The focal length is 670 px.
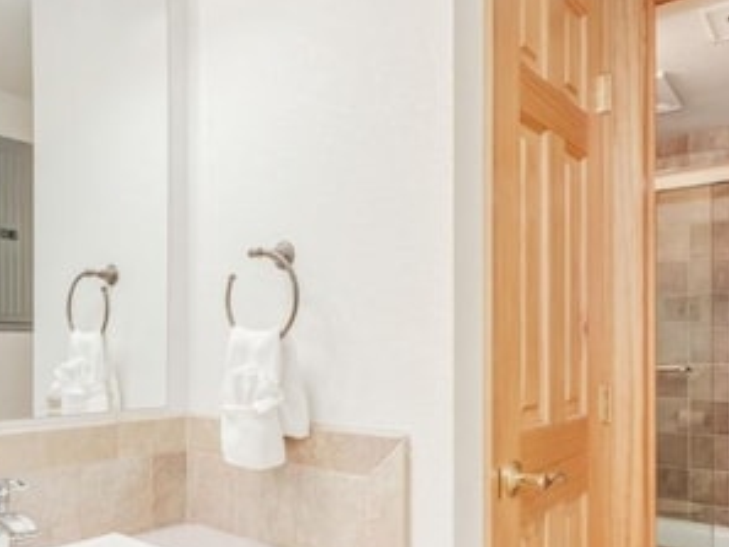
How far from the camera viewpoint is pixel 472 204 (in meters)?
1.18

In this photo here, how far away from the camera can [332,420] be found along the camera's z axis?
124cm

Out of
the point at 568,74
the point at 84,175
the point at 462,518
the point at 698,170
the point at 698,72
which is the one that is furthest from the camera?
the point at 698,170

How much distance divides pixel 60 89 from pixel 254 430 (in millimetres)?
787

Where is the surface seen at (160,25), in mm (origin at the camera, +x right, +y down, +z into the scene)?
(-463, -544, 1531)

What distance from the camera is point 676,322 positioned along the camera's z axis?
3.53 metres

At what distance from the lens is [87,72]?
4.60ft

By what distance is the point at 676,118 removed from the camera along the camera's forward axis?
11.0ft

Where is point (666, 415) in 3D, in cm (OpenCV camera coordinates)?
(144, 72, 345)

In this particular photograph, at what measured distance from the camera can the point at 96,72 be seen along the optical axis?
1.42m

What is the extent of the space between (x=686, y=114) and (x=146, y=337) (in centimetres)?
274

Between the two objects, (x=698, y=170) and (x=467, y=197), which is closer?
(x=467, y=197)

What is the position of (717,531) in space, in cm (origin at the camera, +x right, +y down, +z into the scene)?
(165, 124, 331)

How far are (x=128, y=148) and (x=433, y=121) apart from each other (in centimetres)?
68

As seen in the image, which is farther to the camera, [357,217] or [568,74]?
[568,74]

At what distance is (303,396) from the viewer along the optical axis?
1.25m

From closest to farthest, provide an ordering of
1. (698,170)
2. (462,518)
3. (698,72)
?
1. (462,518)
2. (698,72)
3. (698,170)

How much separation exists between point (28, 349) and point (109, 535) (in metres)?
0.40

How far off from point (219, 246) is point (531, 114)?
68 centimetres

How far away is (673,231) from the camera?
3572 mm

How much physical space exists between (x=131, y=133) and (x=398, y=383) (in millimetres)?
805

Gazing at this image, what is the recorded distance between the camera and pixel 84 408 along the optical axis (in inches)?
50.9

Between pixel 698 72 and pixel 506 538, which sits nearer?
pixel 506 538
